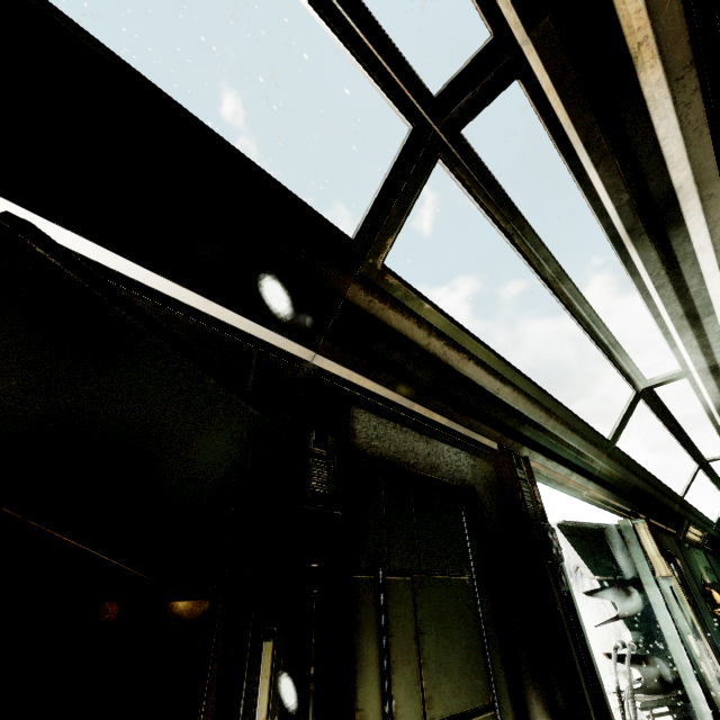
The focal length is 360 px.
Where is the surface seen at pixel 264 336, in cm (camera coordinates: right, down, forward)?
(-41, -10, 154)

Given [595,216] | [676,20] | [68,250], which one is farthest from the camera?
[595,216]

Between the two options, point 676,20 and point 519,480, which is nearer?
point 676,20

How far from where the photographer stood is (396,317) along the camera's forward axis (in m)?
1.87

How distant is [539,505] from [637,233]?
1.87 meters

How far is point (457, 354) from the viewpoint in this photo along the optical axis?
218cm

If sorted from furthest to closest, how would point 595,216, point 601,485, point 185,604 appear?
point 601,485 → point 595,216 → point 185,604

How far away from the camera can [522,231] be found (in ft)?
7.04

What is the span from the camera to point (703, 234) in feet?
7.22

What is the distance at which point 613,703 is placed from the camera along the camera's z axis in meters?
8.79

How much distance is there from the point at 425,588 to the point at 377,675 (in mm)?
434

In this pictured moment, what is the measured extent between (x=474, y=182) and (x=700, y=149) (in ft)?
3.61

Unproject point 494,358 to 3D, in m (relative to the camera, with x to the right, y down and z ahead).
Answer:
(0.89, -0.01, 2.38)

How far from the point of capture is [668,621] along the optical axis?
166 inches

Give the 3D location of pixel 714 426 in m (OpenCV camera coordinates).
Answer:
(4.58, 0.86, 4.65)

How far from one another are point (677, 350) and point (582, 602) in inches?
645

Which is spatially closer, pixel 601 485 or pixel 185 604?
pixel 185 604

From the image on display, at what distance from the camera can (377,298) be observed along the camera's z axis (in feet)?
5.83

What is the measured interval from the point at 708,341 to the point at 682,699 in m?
4.23

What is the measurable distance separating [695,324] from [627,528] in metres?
3.28

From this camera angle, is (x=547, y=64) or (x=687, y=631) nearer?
(x=547, y=64)

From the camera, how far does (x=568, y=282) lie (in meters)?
2.50

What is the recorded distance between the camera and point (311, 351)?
1675mm
